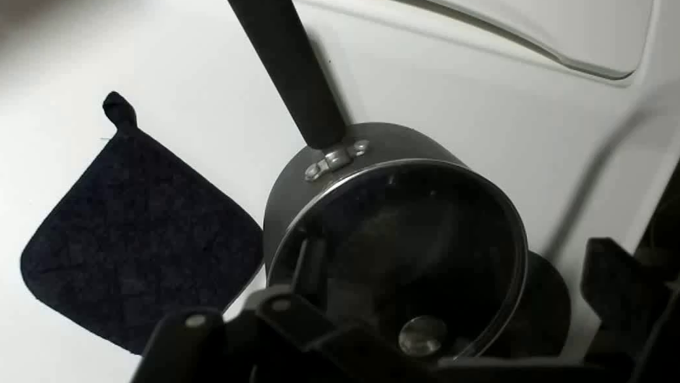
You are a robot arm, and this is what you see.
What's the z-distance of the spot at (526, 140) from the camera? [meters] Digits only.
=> 0.447
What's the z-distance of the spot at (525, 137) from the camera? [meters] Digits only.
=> 0.446
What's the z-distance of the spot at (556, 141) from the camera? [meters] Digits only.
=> 0.453
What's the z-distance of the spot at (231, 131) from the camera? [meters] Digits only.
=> 0.391
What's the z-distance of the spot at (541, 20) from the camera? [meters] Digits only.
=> 0.405
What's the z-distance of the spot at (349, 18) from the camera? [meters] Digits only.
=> 0.379
